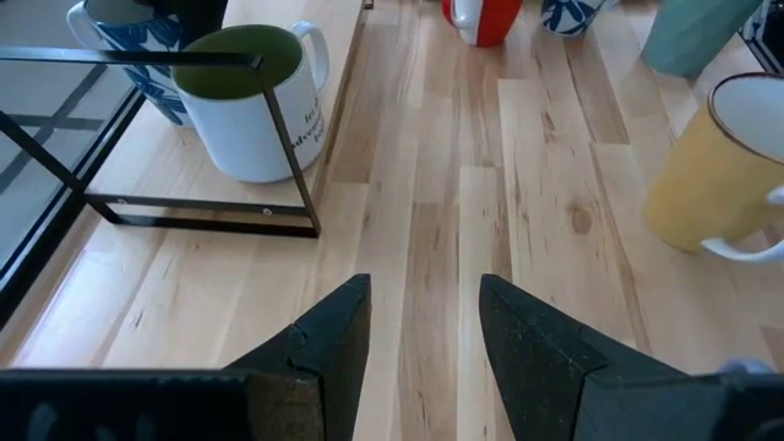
tool-frame planar gripper move to the black frame rail (centimeters) ... left by 13.2; up by 6.8
required lateral move for the blue-patterned mug at pixel (120, 25) ... left
Wrist camera up/down from the tool axis toward the blue-patterned mug at pixel (120, 25) ... up
gripper tip distance to the yellow mug at pixel (714, 201) (centimeters) ... 28.4
the blue-patterned mug at pixel (120, 25) distance from lens (centimeters) ... 27.3
the black frame rail offset from the gripper tips along pointing direction (centimeters) ... 13.0
